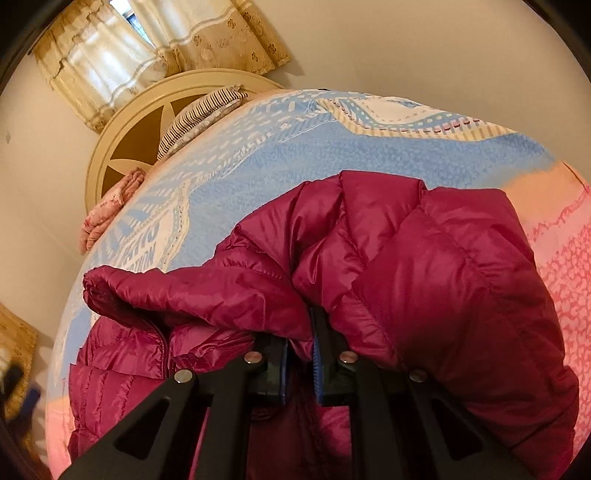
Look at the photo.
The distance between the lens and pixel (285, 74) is 1213 mm.
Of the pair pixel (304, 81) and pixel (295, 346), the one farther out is pixel (304, 81).
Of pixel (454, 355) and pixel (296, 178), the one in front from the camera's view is pixel (454, 355).
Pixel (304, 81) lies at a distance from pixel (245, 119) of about 1112 mm.
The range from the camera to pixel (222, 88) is 1035 mm.
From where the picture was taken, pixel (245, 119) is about 585 mm away.
